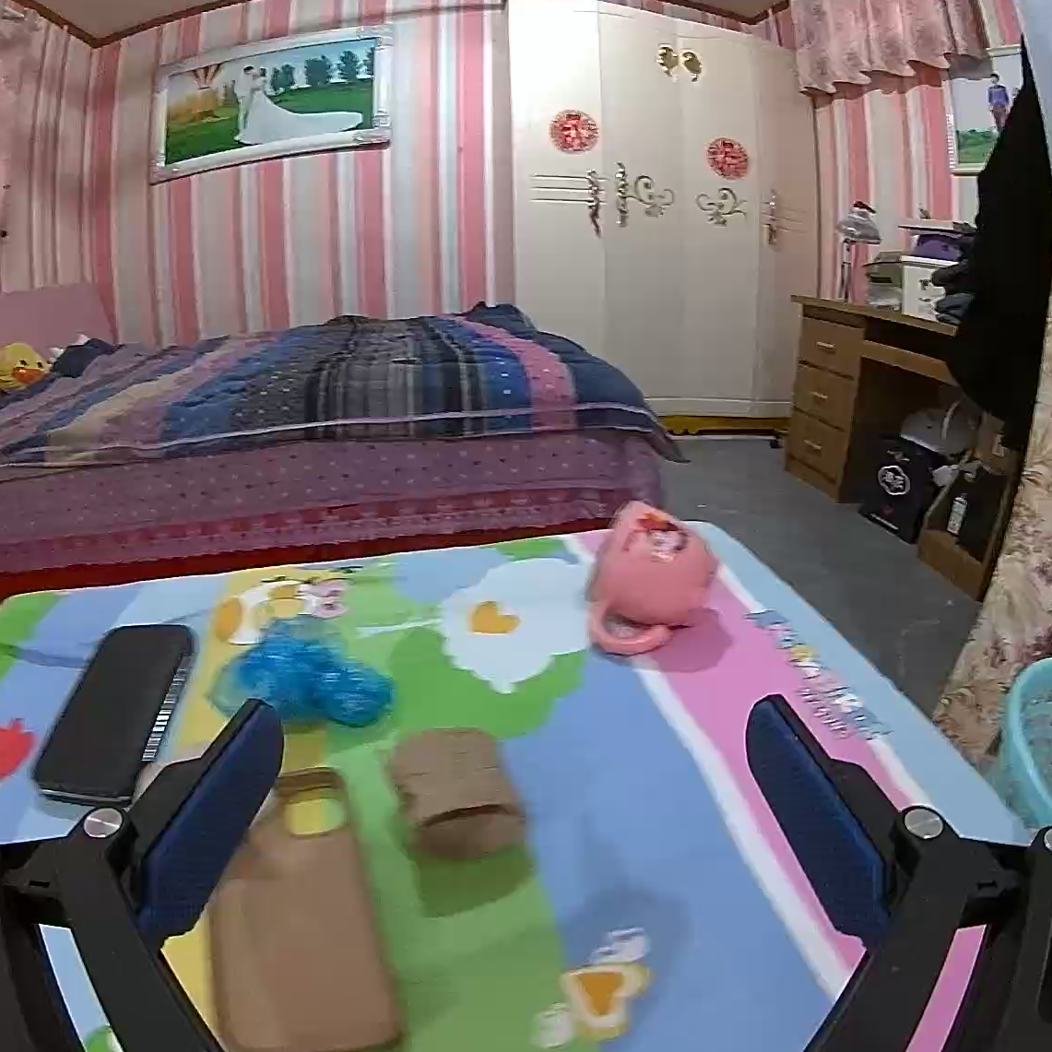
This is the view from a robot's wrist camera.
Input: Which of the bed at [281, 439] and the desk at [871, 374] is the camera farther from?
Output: desk
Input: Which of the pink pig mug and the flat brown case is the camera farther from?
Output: pink pig mug
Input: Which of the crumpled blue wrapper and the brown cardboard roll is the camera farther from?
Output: crumpled blue wrapper
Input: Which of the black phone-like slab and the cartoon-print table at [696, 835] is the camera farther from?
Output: black phone-like slab
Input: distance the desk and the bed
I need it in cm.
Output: 188.3
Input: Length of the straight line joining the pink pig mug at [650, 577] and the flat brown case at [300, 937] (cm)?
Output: 28.4
